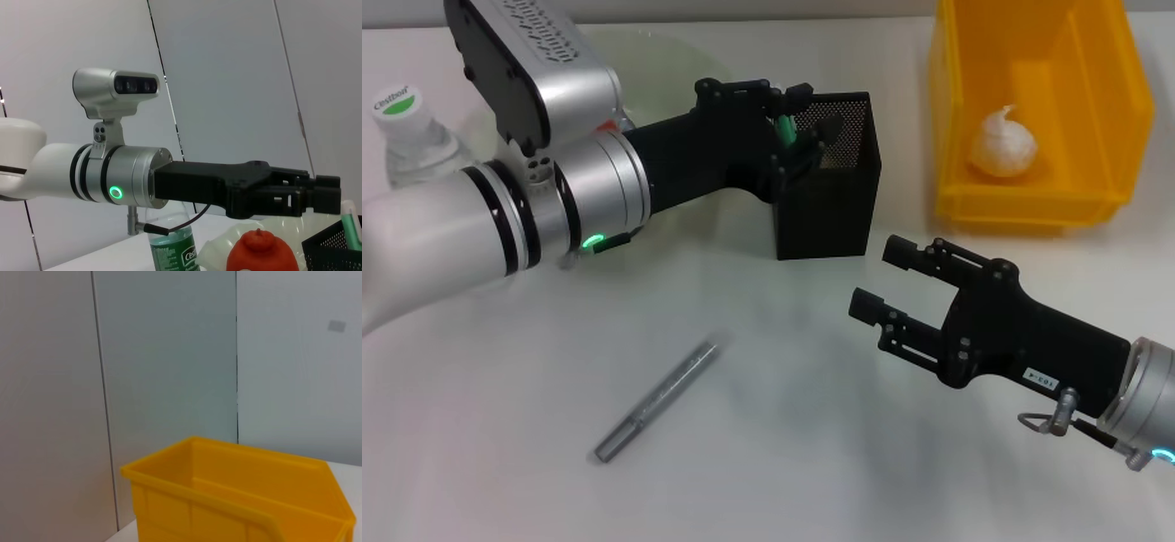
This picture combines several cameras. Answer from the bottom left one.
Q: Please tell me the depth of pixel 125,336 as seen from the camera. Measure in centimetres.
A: 46.4 cm
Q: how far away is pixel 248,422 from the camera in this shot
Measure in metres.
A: 0.802 m
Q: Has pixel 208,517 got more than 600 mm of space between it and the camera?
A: no
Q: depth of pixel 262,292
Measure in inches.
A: 28.5 in
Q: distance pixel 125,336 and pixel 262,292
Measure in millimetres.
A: 388 mm
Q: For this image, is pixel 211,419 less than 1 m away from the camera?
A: yes
